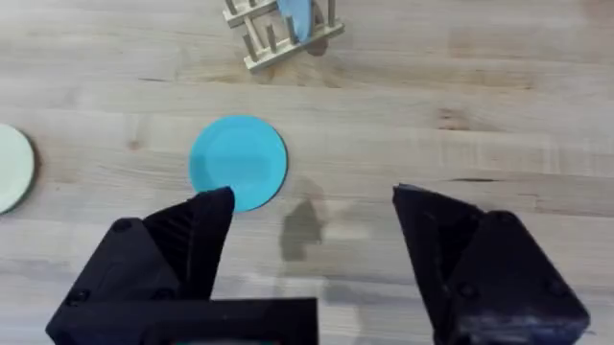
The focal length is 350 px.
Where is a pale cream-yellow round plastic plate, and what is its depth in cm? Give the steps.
Location: (15, 148)
Opposite edges: (17, 130), (17, 203)
Apparent size = 203 - 130 = 73 px
Actual size ~ 9.0 cm
Depth = focal length * actual size / apparent size = 350 * 9.0 / 73 = 43.2 cm
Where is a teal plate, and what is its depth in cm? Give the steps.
Location: (237, 154)
Opposite edges: (196, 138), (282, 183)
Apparent size = sqrt((282 - 196)**2 + (183 - 138)**2) = 97 px
Actual size ~ 11.7 cm
Depth = focal length * actual size / apparent size = 350 * 11.7 / 97 = 42.2 cm
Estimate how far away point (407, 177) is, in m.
0.405
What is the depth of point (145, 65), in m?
0.442
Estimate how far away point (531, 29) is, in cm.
42.8
